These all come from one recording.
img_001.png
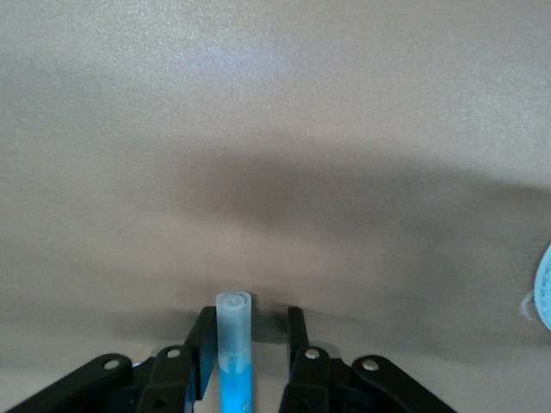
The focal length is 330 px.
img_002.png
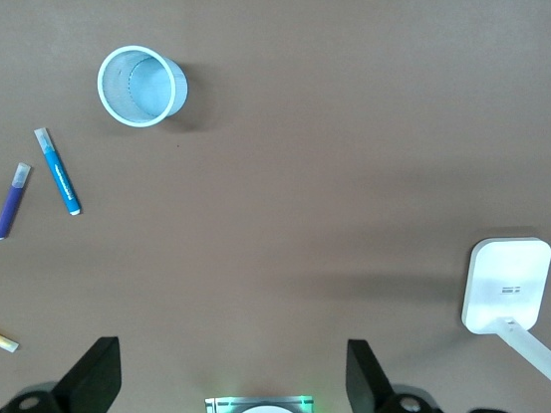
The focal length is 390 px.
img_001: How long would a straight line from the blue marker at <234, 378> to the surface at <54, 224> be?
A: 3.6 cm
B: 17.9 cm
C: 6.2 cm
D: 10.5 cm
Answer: D
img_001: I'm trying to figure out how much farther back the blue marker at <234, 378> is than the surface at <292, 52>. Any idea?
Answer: 2.6 cm.
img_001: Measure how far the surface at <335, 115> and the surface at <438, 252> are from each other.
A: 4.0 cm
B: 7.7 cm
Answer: B
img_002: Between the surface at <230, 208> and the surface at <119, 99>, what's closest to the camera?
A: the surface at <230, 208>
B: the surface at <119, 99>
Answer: B
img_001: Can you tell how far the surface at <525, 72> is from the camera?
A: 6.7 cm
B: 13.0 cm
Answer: B
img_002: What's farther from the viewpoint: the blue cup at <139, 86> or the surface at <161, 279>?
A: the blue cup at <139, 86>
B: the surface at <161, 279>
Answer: B
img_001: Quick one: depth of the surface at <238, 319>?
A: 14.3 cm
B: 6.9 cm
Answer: A
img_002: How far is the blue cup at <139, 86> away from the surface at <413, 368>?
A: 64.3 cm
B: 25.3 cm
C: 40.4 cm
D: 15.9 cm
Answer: A
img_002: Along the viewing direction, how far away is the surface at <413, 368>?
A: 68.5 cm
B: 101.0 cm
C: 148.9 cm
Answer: A
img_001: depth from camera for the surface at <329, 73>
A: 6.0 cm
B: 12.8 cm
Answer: B
